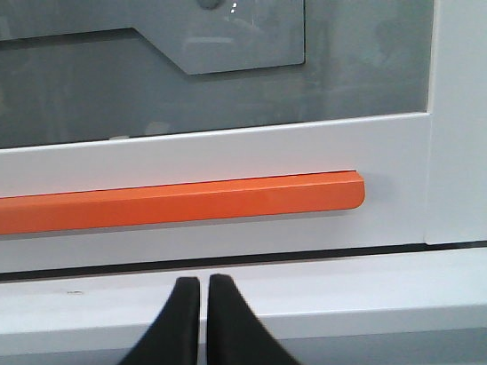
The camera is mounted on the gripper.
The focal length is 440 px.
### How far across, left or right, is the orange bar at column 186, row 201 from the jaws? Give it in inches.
Left by 0.4 in

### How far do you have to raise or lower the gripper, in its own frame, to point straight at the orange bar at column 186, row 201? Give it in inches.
Down by 1.8 in

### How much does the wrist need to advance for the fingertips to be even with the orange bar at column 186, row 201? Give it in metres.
0.197 m

